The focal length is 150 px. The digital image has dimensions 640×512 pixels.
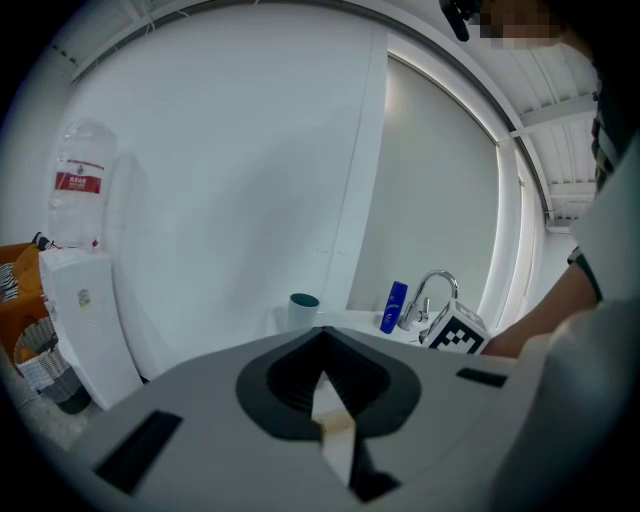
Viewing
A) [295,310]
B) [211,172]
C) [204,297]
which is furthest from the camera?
[204,297]

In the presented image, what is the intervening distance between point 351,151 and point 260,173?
0.995 ft

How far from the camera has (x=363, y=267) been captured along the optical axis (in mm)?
652

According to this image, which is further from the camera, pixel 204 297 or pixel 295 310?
pixel 204 297

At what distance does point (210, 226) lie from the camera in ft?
1.31

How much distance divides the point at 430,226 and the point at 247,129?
91.9 centimetres

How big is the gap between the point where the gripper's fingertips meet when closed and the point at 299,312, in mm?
248

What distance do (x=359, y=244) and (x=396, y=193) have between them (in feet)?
1.23

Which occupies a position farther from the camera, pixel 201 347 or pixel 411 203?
pixel 411 203

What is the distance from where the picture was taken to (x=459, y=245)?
76.3 cm

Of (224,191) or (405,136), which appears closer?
(224,191)

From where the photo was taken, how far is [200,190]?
1.243 feet

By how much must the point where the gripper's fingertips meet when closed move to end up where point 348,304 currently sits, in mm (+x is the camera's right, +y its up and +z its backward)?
(123, -170, -552)

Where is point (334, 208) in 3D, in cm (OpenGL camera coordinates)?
(4.6, 14.7, -45.7)

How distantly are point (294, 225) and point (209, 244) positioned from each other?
27.3 cm

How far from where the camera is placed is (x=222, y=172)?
385 mm

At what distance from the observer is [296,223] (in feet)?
1.46

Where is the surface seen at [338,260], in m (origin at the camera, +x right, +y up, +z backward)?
(0.060, -0.016, -0.481)

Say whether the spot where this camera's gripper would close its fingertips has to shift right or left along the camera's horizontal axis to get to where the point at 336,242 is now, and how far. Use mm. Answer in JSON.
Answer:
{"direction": "right", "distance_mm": 45}

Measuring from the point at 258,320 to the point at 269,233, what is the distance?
0.29 meters

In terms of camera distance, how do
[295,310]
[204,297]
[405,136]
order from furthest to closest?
[405,136]
[204,297]
[295,310]

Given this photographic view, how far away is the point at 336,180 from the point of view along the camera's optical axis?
446 mm

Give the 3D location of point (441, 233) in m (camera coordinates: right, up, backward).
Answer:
(0.690, 0.125, -0.717)

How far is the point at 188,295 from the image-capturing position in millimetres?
410

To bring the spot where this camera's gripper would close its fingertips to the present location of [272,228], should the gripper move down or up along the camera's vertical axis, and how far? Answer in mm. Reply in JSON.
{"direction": "up", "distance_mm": 134}

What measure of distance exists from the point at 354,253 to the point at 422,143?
0.78 metres

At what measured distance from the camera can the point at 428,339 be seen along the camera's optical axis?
144 millimetres
